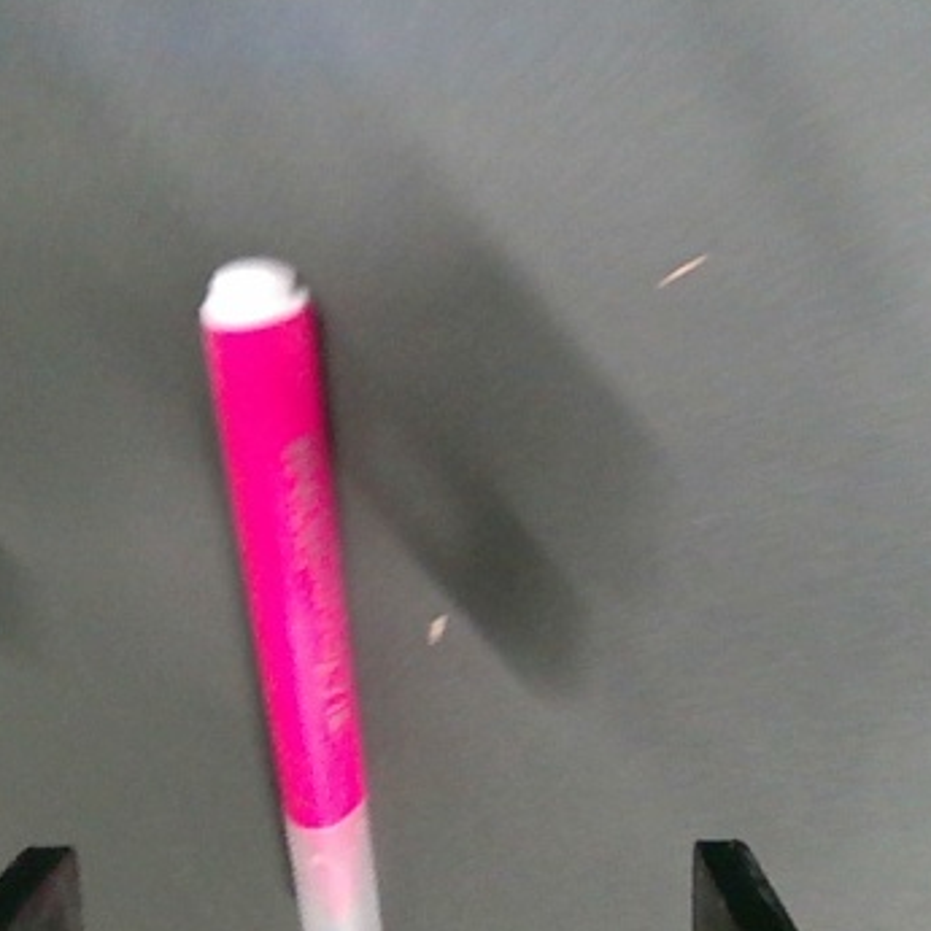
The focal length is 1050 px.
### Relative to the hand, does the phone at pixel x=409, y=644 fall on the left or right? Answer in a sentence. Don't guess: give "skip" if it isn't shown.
skip

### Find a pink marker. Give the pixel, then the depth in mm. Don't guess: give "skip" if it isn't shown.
x=292, y=627, 164 mm

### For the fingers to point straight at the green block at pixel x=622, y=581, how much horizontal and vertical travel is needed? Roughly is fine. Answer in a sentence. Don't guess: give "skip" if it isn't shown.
skip

